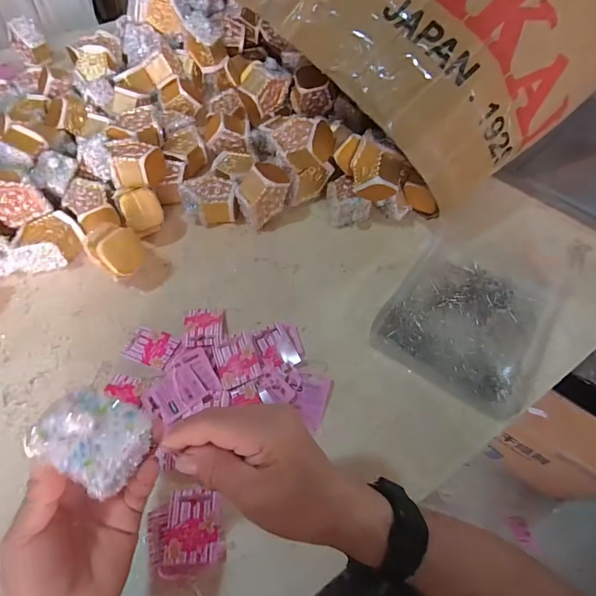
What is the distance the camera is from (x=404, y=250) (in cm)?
58.0

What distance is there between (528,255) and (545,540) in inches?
44.56

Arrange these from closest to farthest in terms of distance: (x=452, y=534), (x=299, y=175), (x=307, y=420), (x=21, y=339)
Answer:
(x=452, y=534), (x=307, y=420), (x=21, y=339), (x=299, y=175)

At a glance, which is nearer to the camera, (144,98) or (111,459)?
(111,459)

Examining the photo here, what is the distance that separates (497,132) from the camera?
49.8 centimetres

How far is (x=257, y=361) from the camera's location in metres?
0.453

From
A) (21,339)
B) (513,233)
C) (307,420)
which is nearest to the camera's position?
(307,420)

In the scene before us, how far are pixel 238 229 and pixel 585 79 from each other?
0.529m

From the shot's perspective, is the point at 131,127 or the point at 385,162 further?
the point at 131,127

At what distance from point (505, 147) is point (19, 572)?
63.0 centimetres

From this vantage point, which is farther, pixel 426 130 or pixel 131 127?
pixel 131 127

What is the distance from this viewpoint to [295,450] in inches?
9.22

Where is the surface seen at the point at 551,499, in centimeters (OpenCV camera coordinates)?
(78.0, 62.0, 122.2)

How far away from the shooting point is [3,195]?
51.2 cm

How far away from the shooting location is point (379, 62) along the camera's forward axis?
474mm

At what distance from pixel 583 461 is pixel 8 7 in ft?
6.832

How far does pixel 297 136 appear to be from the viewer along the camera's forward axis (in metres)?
0.550

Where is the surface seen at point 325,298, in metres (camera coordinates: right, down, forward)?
(0.037, 0.001, 0.542)

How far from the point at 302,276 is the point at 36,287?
363 mm

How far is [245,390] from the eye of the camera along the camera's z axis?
44.3cm

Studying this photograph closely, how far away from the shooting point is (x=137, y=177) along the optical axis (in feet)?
1.820

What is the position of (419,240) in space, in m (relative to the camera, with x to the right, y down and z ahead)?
(0.179, -0.085, 0.589)

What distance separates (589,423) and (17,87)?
138.6 cm
